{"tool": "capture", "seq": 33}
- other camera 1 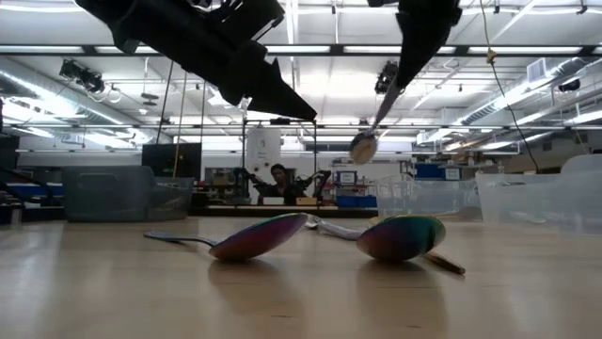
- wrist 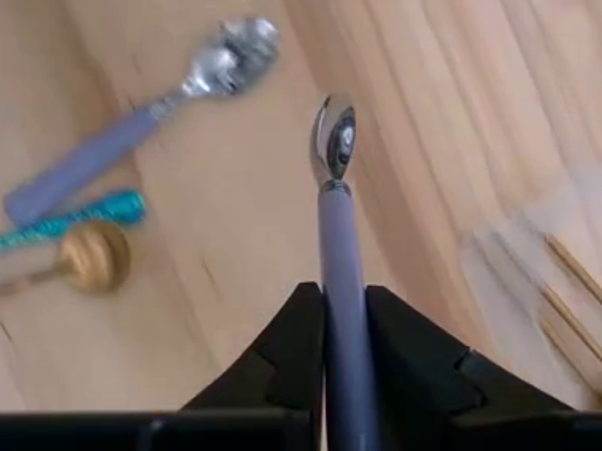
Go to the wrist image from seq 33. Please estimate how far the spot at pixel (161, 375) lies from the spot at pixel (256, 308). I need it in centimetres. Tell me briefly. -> approx 6.0 cm
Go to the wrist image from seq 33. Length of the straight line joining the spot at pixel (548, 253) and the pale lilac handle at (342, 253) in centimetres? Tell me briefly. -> Around 27.4 cm, point to point.
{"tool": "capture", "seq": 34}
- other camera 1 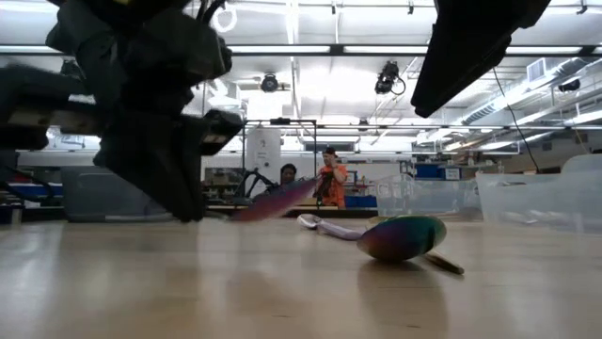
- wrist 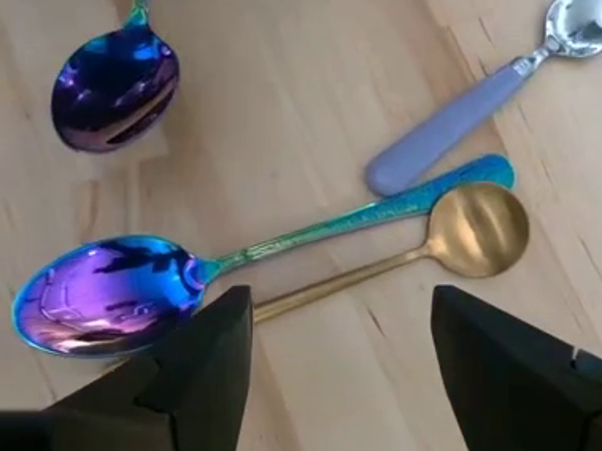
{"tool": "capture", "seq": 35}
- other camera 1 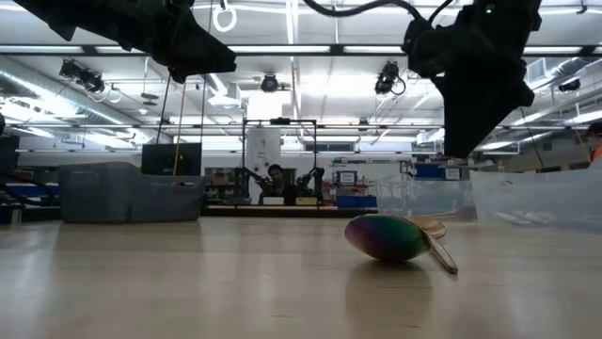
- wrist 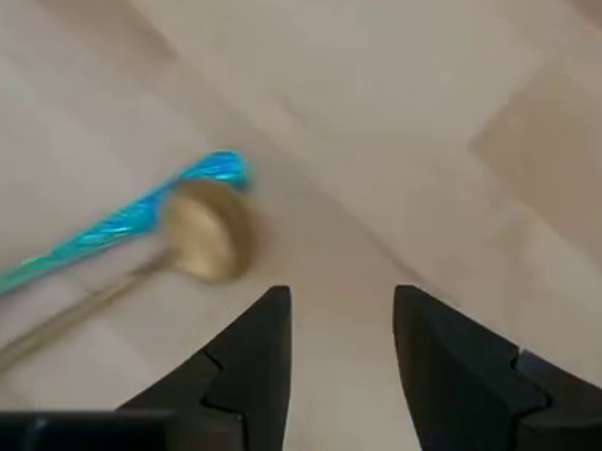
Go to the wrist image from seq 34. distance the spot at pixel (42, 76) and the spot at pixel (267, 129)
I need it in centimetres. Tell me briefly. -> They're about 9.8 cm apart.
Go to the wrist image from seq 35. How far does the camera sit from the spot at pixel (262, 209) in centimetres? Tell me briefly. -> 19.3 cm from the camera.
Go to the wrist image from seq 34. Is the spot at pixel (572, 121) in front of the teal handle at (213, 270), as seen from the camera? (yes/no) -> no
